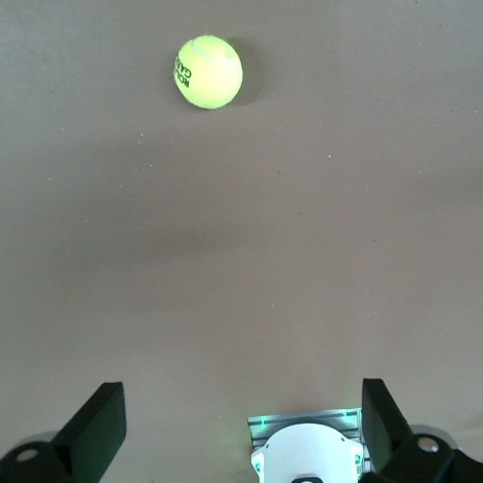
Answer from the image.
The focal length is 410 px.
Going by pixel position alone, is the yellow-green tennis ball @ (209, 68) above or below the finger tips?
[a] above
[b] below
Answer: [a]
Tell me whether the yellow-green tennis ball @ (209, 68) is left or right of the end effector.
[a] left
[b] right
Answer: [a]
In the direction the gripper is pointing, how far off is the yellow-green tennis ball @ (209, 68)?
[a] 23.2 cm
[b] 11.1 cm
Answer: [a]
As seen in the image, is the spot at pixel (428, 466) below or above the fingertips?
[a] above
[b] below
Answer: [b]
